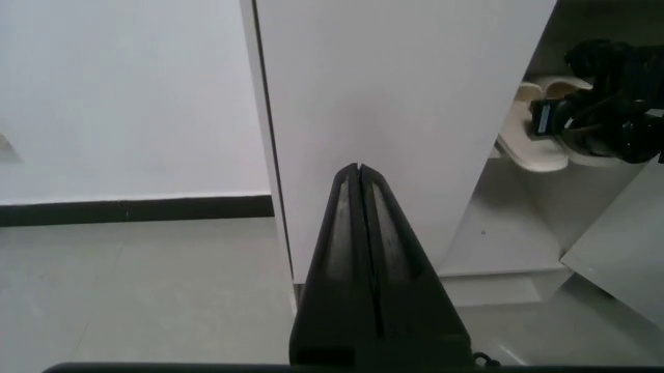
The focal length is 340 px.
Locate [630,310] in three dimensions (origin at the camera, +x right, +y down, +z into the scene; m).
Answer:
(0.599, 0.239, 0.659)

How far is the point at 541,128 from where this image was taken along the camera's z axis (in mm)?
403

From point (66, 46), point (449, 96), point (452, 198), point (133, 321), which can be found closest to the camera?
point (449, 96)

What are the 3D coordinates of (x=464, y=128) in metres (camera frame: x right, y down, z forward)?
(0.132, -0.061, 0.329)

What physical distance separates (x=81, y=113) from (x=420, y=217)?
0.597 meters

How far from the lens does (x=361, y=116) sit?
31.1 centimetres

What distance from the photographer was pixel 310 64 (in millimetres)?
272

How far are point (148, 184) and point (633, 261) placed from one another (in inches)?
33.19

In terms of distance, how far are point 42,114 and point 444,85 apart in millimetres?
670

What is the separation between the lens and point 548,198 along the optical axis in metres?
0.604

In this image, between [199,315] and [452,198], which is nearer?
[452,198]

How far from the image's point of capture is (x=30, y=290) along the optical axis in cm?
65.8

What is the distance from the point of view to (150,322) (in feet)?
2.031

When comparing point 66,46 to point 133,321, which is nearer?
point 66,46

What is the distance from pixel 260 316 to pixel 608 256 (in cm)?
57.6

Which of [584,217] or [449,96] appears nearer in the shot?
[449,96]

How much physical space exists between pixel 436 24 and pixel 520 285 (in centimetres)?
59.7

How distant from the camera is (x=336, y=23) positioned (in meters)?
0.252

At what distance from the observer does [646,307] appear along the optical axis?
47.0 centimetres

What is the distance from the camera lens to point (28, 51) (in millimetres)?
511

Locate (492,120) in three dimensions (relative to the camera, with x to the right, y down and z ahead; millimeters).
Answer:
(158, -68, 324)

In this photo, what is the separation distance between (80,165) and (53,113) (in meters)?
0.114

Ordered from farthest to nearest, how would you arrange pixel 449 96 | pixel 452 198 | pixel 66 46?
1. pixel 66 46
2. pixel 452 198
3. pixel 449 96
